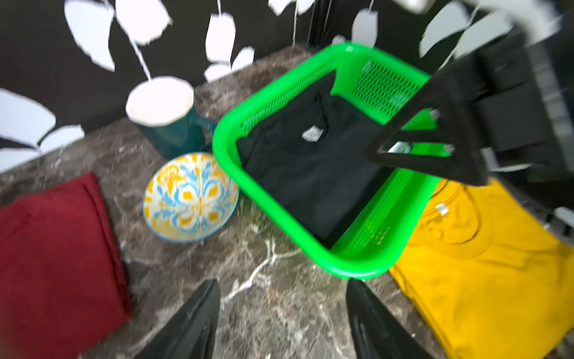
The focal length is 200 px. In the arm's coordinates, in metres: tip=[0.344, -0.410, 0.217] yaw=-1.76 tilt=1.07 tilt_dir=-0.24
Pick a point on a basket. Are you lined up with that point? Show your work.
Basket: at (351, 267)
Spot straight below the gripper: (270, 308)
Error right in the image ~ 0.075 m
Error up in the image ~ 0.028 m
Image right, in the arm's axes = (cos(yaw), sin(yaw)) = (cos(-1.76), sin(-1.76)) = (-0.188, -0.982)
Image up, in the arm's axes = (-sin(yaw), cos(yaw)) = (0.982, -0.188)
Move = error right * image right + error up * image up = 0.075 * (-0.188, -0.982) + 0.028 * (0.982, -0.188) = (0.013, -0.079) m
Target = tip + move = (0.344, -0.410) + (0.013, -0.079) = (0.357, -0.489) m
Length of the move = sqrt(0.013**2 + (-0.079)**2) = 0.080 m
Lined up (within 0.02 m)? 0.080 >= 0.02, so no
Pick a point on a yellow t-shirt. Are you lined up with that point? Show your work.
Yellow t-shirt: at (484, 264)
Spot straight below the gripper: (270, 308)
Error right in the image ~ 0.313 m
Error up in the image ~ 0.050 m
Image right, in the arm's axes = (cos(yaw), sin(yaw)) = (cos(-1.76), sin(-1.76)) = (-0.188, -0.982)
Image up, in the arm's axes = (-sin(yaw), cos(yaw)) = (0.982, -0.188)
Move = error right * image right + error up * image up = 0.313 * (-0.188, -0.982) + 0.050 * (0.982, -0.188) = (-0.010, -0.317) m
Target = tip + move = (0.344, -0.410) + (-0.010, -0.317) = (0.334, -0.727) m
Length of the move = sqrt((-0.010)**2 + (-0.317)**2) = 0.317 m
Lined up (within 0.02 m)? 0.317 >= 0.02, so no
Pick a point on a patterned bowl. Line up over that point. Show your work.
Patterned bowl: at (191, 197)
Spot straight below the gripper: (270, 308)
Error right in the image ~ -0.125 m
Error up in the image ~ 0.135 m
Image right, in the arm's axes = (cos(yaw), sin(yaw)) = (cos(-1.76), sin(-1.76)) = (-0.188, -0.982)
Image up, in the arm's axes = (-sin(yaw), cos(yaw)) = (0.982, -0.188)
Move = error right * image right + error up * image up = -0.125 * (-0.188, -0.982) + 0.135 * (0.982, -0.188) = (0.156, 0.097) m
Target = tip + move = (0.344, -0.410) + (0.156, 0.097) = (0.500, -0.313) m
Length of the move = sqrt(0.156**2 + 0.097**2) = 0.184 m
Lined up before the move (within 0.02 m)? 0.184 >= 0.02, so no
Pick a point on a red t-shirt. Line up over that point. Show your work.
Red t-shirt: at (56, 264)
Spot straight below the gripper: (270, 308)
Error right in the image ~ -0.273 m
Error up in the image ~ 0.043 m
Image right, in the arm's axes = (cos(yaw), sin(yaw)) = (cos(-1.76), sin(-1.76)) = (-0.188, -0.982)
Image up, in the arm's axes = (-sin(yaw), cos(yaw)) = (0.982, -0.188)
Move = error right * image right + error up * image up = -0.273 * (-0.188, -0.982) + 0.043 * (0.982, -0.188) = (0.094, 0.260) m
Target = tip + move = (0.344, -0.410) + (0.094, 0.260) = (0.438, -0.150) m
Length of the move = sqrt(0.094**2 + 0.260**2) = 0.276 m
Lined up before the move (within 0.02 m)? 0.276 >= 0.02, so no
